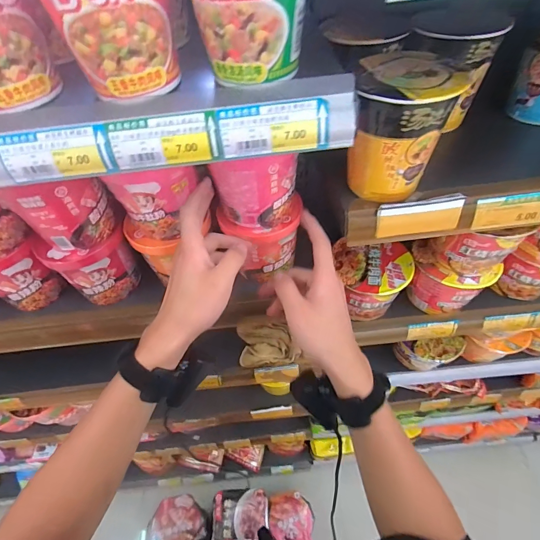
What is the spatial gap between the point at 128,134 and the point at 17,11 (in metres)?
0.13

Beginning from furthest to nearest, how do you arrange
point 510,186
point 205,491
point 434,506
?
1. point 205,491
2. point 510,186
3. point 434,506

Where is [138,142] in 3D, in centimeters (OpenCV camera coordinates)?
(-10.8, -10.5, 27.3)

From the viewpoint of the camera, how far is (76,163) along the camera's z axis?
27.8 cm

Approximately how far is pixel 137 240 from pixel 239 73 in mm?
242

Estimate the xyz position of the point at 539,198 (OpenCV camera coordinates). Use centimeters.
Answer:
(29.6, -7.8, 37.4)

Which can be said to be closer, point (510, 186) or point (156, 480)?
point (510, 186)

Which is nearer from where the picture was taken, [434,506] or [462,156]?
[434,506]

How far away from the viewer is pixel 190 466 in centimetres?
127.3

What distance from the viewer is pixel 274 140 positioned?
0.910 feet

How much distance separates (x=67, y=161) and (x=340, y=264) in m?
0.40

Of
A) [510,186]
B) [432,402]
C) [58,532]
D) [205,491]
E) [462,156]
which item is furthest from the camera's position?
[205,491]

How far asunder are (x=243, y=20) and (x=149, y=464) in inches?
56.04

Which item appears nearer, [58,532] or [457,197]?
[58,532]

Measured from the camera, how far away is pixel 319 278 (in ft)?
1.10

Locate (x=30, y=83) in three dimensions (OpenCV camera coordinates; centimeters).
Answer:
(-20.7, -16.1, 28.7)

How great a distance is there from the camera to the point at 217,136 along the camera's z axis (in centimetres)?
27.4

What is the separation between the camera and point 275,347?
0.68m

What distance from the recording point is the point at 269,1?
24.0cm

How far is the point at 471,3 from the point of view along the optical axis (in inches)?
16.88

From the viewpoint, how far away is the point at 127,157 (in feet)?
0.91

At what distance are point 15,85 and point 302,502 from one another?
1432mm

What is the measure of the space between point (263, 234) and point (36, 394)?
63.1cm
